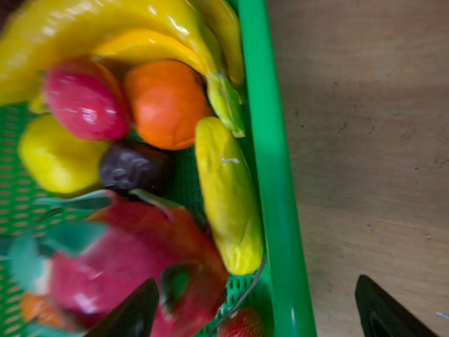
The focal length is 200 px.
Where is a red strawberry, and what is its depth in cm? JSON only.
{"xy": [243, 330], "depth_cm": 15.2}
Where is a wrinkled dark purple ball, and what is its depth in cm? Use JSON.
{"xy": [135, 166], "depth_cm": 16.8}
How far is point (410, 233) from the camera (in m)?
0.170
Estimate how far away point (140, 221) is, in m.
0.135
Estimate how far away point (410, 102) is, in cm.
18.6
